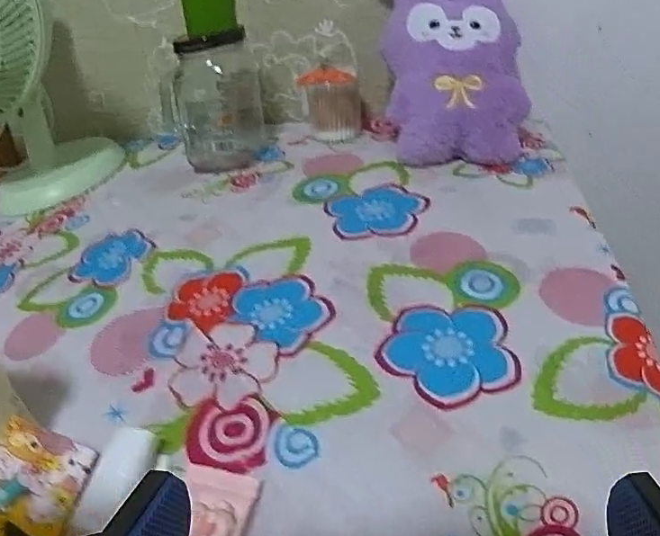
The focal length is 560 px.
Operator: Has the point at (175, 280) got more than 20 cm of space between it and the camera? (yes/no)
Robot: Yes
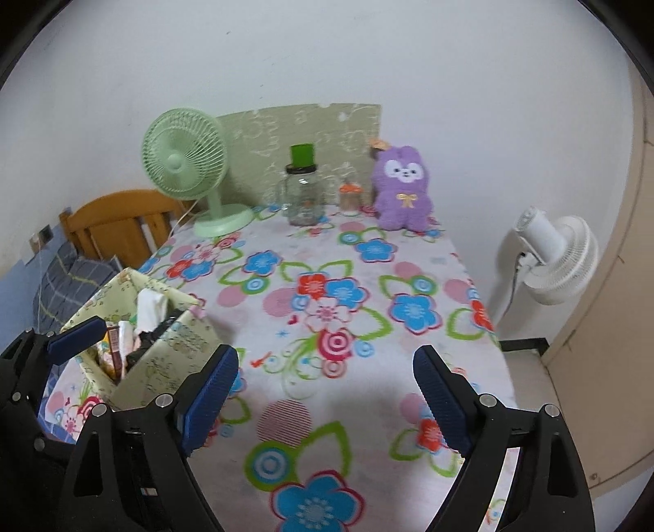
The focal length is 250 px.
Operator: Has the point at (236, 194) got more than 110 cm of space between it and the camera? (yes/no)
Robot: No
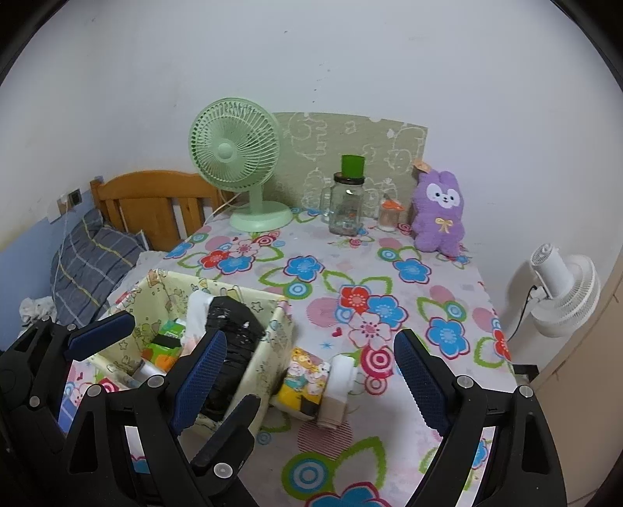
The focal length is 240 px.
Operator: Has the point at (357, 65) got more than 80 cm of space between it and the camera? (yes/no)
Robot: No
